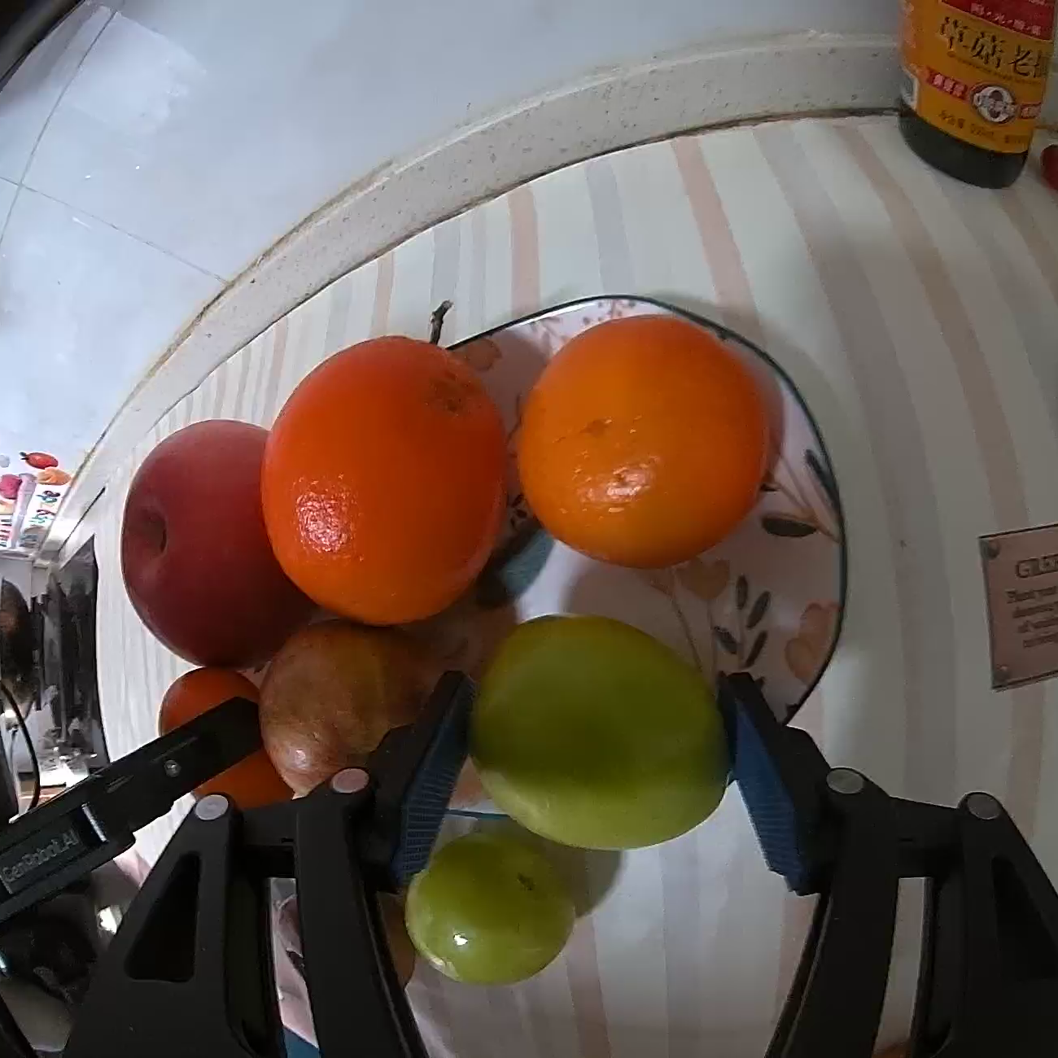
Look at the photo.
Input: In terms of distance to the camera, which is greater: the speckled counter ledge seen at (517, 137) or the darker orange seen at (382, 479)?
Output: The speckled counter ledge.
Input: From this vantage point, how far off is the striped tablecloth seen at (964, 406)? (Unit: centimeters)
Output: Approximately 12.5 cm.
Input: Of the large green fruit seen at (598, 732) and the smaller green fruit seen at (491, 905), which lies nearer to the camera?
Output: The large green fruit.
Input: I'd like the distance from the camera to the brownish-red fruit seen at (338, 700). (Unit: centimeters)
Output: Approximately 11.4 cm.
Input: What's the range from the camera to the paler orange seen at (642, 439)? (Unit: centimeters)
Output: Approximately 10.0 cm.
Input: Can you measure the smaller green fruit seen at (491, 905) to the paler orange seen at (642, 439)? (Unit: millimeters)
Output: Approximately 133 mm.
